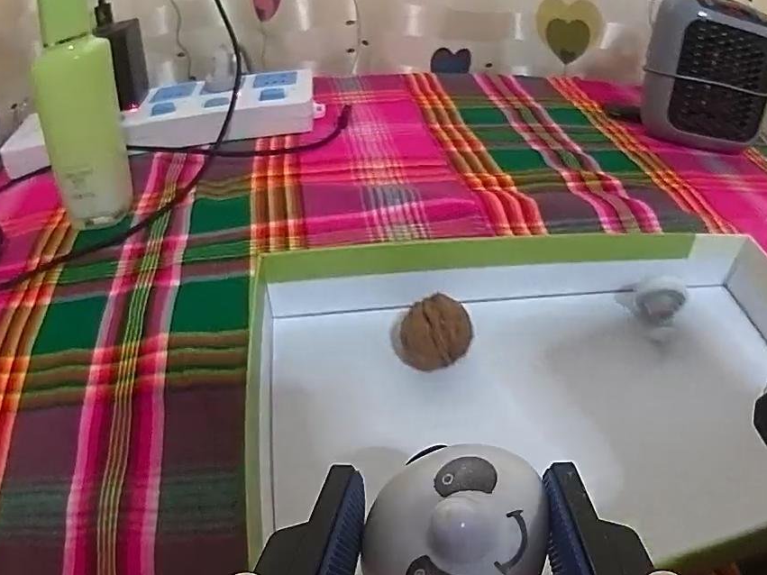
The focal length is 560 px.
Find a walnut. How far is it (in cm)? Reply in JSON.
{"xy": [433, 333], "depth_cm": 20.8}
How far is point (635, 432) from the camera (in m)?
0.208
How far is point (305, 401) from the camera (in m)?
0.204
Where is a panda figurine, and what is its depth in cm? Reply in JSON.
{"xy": [453, 541], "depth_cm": 9.8}
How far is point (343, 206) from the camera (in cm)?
29.8
